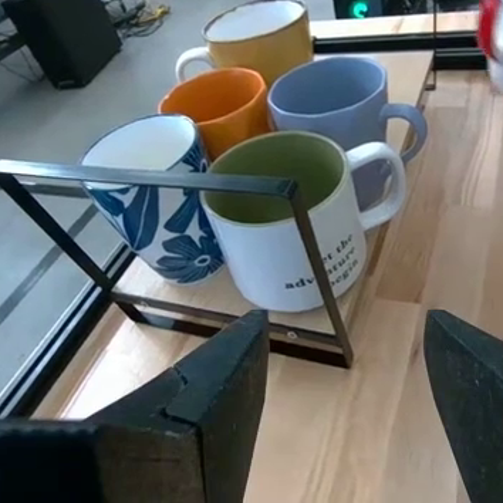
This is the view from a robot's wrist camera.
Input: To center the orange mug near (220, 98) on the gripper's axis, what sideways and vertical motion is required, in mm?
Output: The alignment correction needed for the orange mug near (220, 98) in the gripper frame is 88 mm to the left and 45 mm up.
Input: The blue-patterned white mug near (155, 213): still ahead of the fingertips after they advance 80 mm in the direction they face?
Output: yes
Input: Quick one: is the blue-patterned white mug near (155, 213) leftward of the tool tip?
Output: yes
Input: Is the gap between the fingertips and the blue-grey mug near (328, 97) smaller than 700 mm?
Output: yes
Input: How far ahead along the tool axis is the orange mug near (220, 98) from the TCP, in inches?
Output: The orange mug near (220, 98): 12.2 in.
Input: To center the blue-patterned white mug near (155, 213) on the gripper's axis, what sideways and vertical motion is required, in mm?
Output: You'd move 109 mm to the left and 21 mm down.
